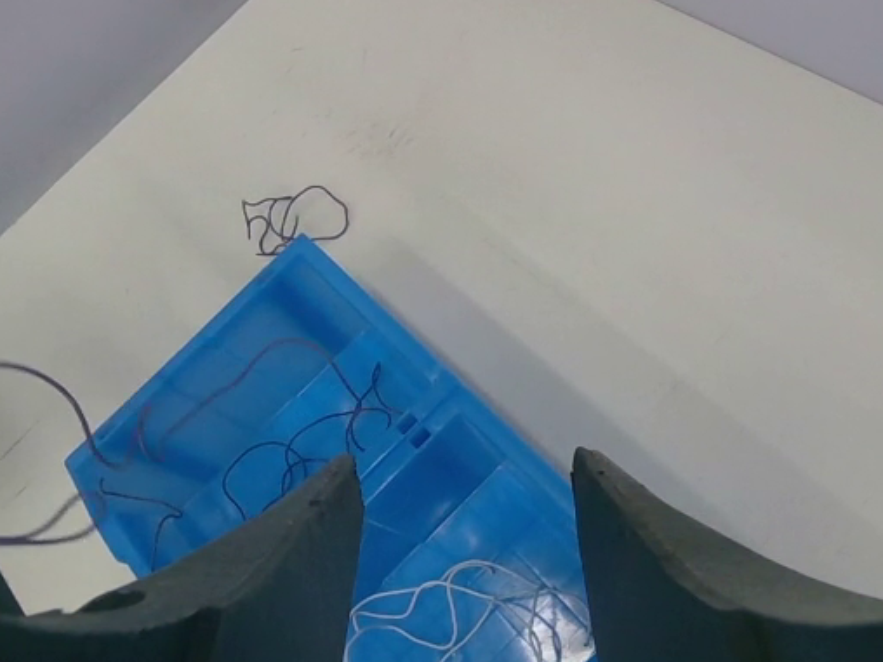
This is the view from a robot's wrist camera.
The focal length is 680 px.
1. Left or right of the claw is the blue plastic tray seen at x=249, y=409?
A) left
B) right
A)
2. How far in front of the tool tip does the blue plastic tray sit along the approach axis, ignoring sideways offset?
A) 62.8 cm
B) 21.3 cm
C) 12.4 cm
D) 36.6 cm
B)
